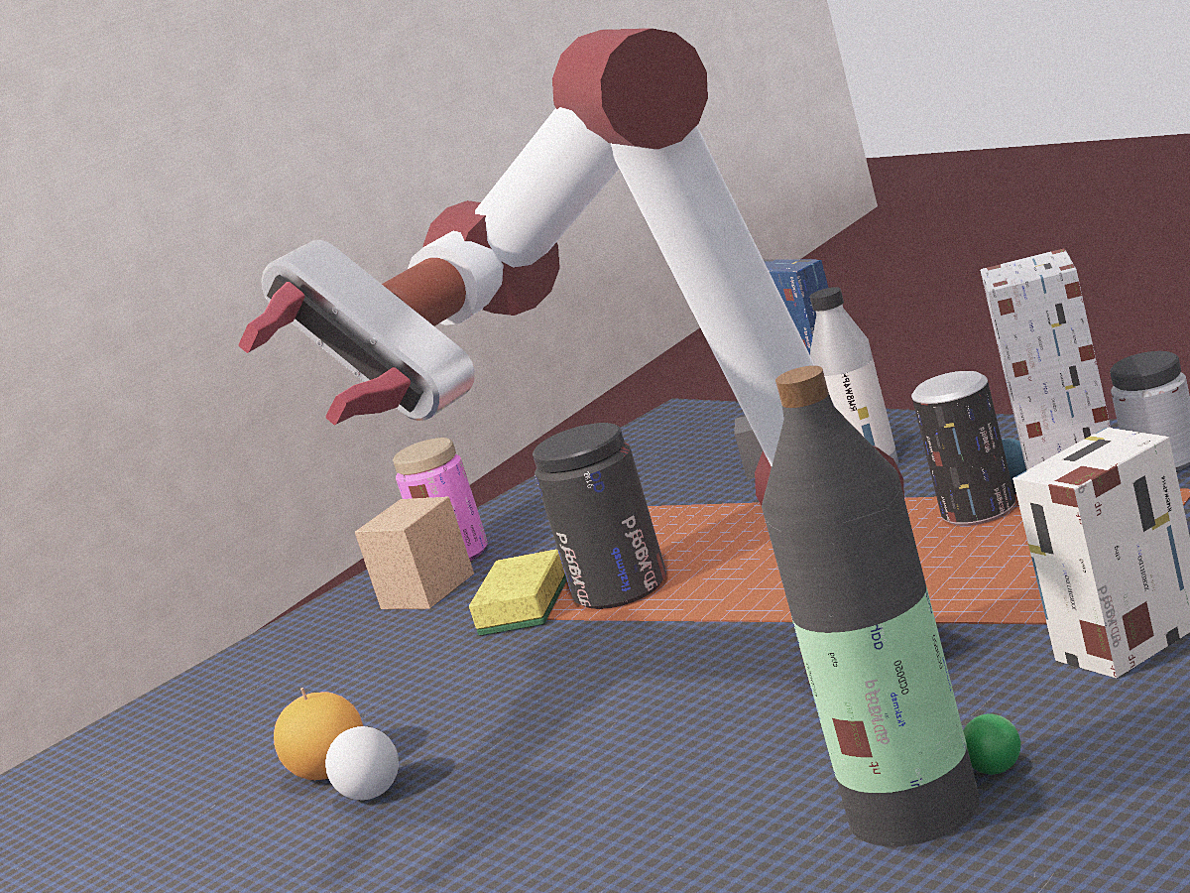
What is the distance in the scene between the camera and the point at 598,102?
1356mm

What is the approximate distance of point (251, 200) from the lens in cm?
470.2

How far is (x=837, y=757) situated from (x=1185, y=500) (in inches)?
20.79

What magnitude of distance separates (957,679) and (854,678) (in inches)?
10.16

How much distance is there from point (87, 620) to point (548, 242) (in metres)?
3.038

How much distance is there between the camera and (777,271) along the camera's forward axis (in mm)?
2065

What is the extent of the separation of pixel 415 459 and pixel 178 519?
260.3 centimetres

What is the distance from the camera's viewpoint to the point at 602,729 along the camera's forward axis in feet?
5.241

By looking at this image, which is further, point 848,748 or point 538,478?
point 538,478

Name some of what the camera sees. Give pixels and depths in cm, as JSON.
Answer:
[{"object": "box", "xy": [1045, 353], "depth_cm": 169.5}]

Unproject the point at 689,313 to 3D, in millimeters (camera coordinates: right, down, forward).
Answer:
(281, -395, 6037)

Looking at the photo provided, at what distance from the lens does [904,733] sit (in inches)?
50.54

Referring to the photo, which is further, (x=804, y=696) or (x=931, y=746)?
(x=804, y=696)

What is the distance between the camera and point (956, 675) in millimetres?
1515

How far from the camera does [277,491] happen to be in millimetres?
4735

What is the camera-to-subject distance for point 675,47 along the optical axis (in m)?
1.364

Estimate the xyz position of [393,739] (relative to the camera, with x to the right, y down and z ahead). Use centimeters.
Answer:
(-16.8, 24.3, 169.2)

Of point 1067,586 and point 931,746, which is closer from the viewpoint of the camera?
point 931,746
